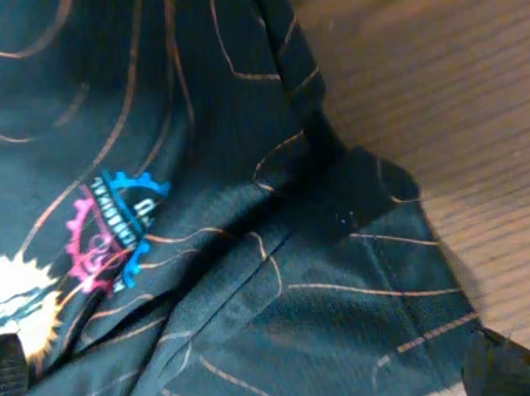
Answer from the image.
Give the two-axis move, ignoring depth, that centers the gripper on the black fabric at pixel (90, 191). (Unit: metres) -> Left by 0.048 meters; up by 0.017 meters.
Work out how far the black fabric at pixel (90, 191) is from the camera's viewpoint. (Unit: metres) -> 0.140 meters.
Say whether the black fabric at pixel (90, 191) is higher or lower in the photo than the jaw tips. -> Higher.
